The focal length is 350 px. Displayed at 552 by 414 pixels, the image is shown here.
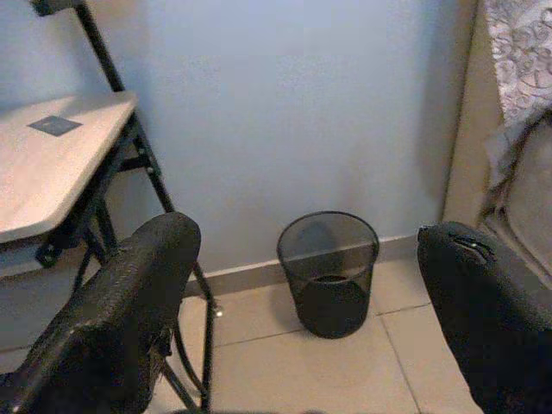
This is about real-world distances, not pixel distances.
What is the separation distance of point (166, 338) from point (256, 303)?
1.05 metres

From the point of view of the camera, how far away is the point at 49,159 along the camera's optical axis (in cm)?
51.9

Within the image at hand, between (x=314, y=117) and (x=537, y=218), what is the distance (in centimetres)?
52.4

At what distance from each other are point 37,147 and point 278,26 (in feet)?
1.65

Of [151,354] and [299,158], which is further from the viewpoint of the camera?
[299,158]

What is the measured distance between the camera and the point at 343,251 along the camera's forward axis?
1.10m

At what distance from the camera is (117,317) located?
61 mm

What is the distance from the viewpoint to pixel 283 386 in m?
0.90

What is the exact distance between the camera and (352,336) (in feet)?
3.21

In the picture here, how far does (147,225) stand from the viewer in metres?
0.09

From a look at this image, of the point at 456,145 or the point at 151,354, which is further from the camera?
the point at 456,145

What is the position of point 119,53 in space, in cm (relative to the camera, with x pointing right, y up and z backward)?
(-32.7, 31.8, -70.4)

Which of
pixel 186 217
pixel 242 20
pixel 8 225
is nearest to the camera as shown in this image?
pixel 186 217

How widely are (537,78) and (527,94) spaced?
0.089ft

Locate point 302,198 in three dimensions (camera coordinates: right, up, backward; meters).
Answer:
(0.058, 0.033, -0.977)

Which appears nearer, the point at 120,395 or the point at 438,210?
the point at 120,395

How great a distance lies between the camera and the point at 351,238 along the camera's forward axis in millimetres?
1046

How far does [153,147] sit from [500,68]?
72.5 cm

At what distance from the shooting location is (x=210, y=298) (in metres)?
1.08

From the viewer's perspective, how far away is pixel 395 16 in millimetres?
733

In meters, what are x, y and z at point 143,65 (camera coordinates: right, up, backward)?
(-0.286, 0.303, -0.725)

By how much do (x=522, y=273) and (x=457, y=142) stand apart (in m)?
0.93

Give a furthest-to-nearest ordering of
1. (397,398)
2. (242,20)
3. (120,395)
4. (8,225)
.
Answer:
1. (397,398)
2. (242,20)
3. (8,225)
4. (120,395)
